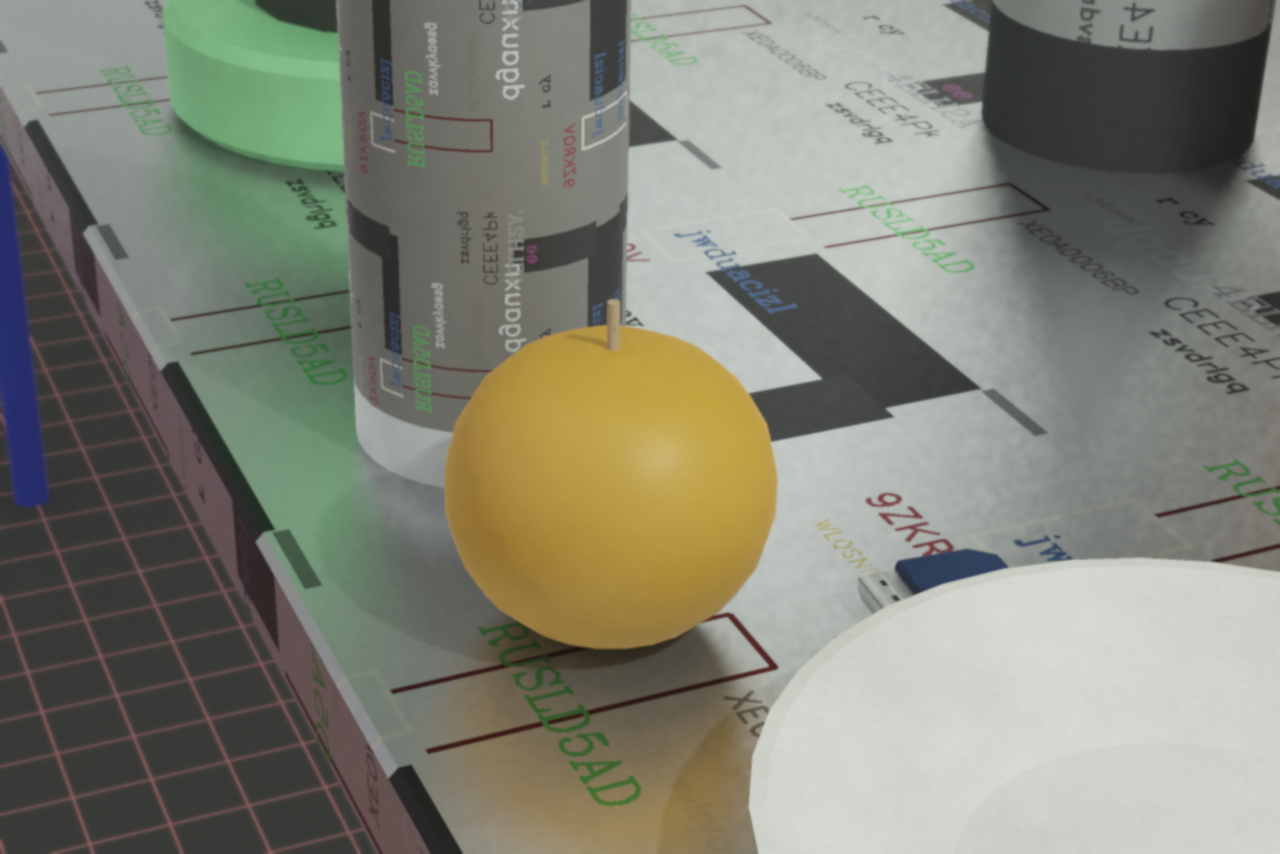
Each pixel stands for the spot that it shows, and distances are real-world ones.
Between the point at (253, 141) and the point at (407, 715), how far is it? Round it. Answer: 29 centimeters.
Is the distance from the camera to the point at (980, 12) smaller than the distance from the camera to the point at (1121, 845)? Yes or no? Answer: No.
How far is the point at (517, 206) from me, looking through this camera? Round it. Answer: 50 centimeters.
Who is nearer to the camera, the point at (388, 85) or the point at (253, 141)? Answer: The point at (388, 85).
For this photo, is the point at (407, 715) or the point at (714, 14) closer to the camera? Answer: The point at (407, 715).
